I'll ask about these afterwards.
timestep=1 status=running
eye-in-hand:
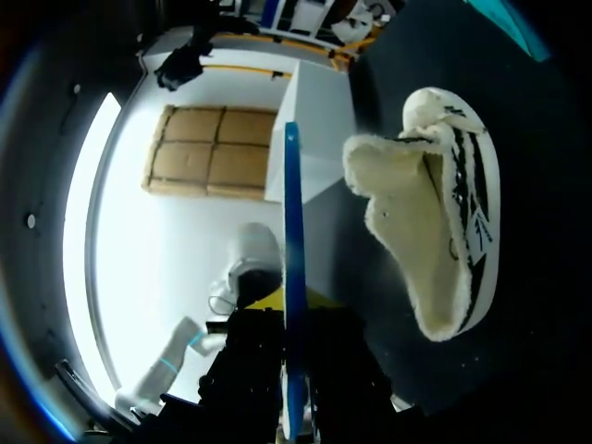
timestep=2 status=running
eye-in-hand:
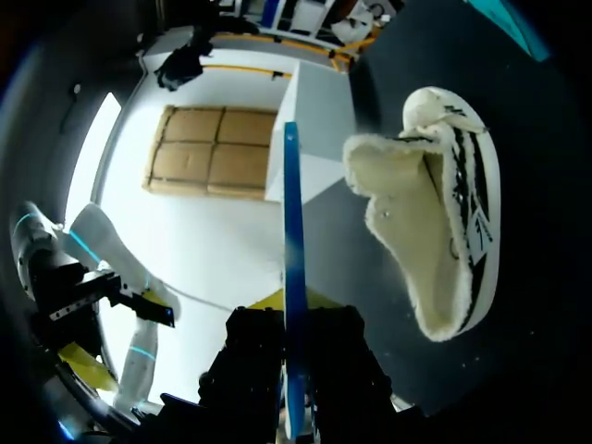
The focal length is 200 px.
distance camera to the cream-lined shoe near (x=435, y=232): 15.7 centimeters
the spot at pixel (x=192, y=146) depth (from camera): 133.7 centimeters
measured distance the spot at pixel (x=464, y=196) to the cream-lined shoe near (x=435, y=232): 7.2 centimeters
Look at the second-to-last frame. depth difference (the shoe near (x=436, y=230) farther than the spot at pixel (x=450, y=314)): 3.7 centimeters
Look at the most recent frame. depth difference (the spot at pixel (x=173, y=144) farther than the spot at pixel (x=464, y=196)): 120.3 centimeters
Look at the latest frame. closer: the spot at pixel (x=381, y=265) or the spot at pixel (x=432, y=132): the spot at pixel (x=432, y=132)
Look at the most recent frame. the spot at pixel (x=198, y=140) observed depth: 135.3 centimeters
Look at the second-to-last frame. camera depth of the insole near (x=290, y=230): 8.7 centimeters
